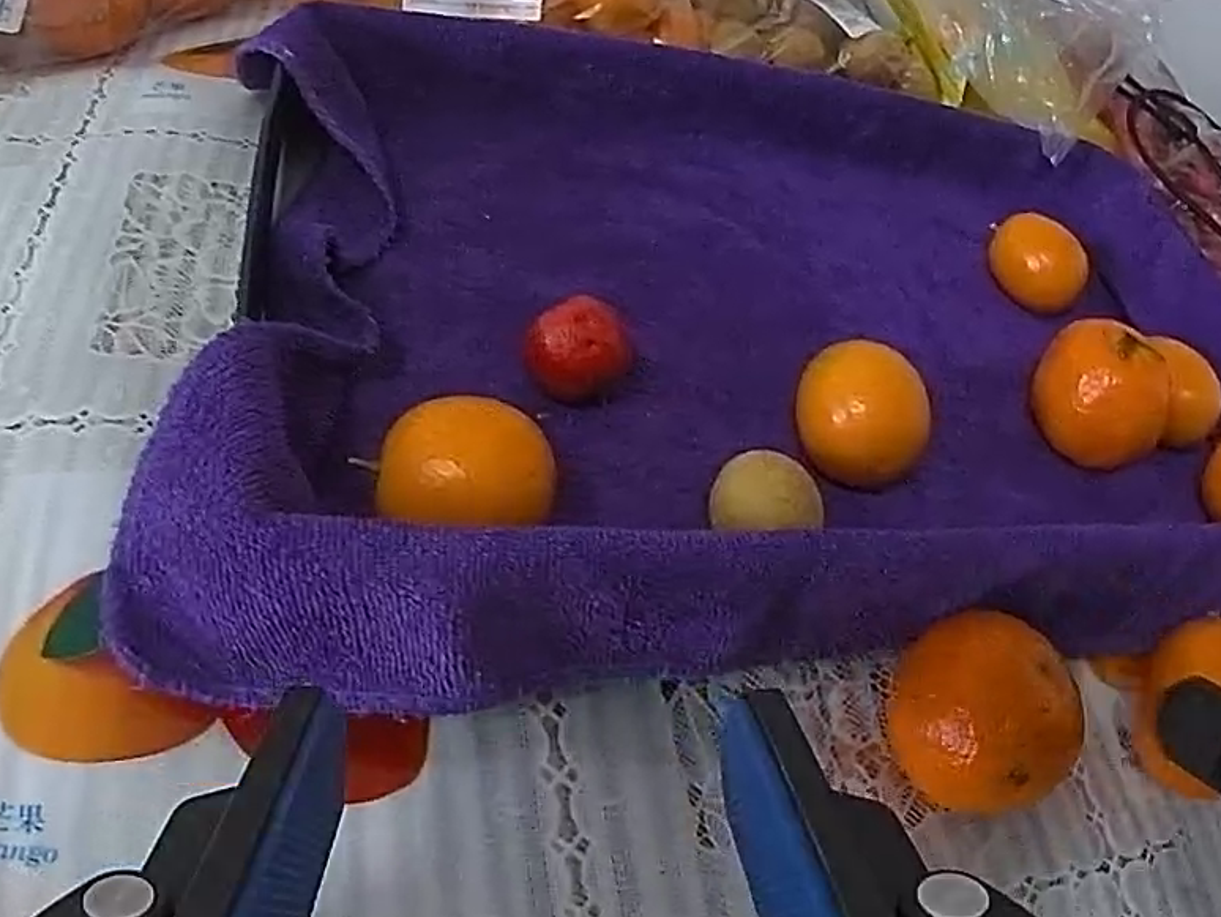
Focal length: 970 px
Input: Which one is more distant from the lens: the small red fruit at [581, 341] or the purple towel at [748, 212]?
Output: the purple towel
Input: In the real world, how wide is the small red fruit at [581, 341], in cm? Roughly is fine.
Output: 2 cm
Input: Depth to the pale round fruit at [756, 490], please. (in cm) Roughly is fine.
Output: 19 cm
